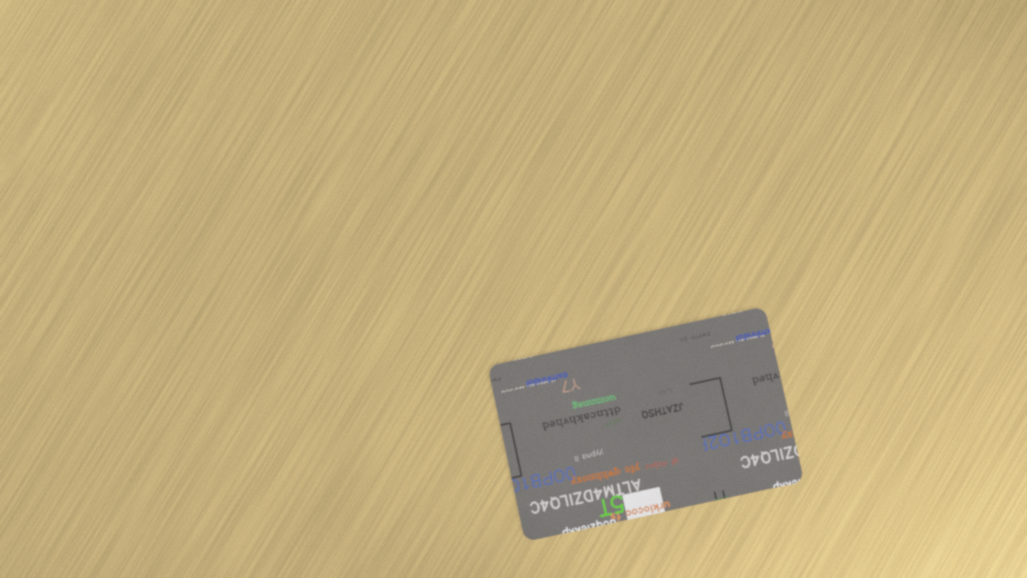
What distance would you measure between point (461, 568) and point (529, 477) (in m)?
0.034

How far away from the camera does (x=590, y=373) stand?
50.1 cm

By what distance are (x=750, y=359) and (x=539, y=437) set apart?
0.068 meters

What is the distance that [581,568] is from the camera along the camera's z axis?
19.60 inches

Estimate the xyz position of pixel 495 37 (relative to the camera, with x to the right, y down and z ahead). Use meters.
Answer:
(-0.006, -0.077, 0.510)

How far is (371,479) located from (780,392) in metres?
0.126

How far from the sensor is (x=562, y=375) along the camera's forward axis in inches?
19.74

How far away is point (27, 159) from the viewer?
1.664 ft

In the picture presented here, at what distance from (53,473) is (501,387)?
13.7 centimetres

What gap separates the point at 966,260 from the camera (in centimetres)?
50.5

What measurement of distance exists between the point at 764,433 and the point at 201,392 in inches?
6.72

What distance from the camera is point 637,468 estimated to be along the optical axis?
499 millimetres

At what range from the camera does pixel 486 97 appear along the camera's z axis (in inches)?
20.02

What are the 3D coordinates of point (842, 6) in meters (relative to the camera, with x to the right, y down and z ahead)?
(0.101, -0.087, 0.511)

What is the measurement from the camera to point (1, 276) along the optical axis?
50.4cm

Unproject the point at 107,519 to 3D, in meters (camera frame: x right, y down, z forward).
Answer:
(-0.122, 0.069, 0.499)

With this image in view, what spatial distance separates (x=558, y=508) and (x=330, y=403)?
0.076m

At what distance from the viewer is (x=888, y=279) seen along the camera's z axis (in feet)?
1.655
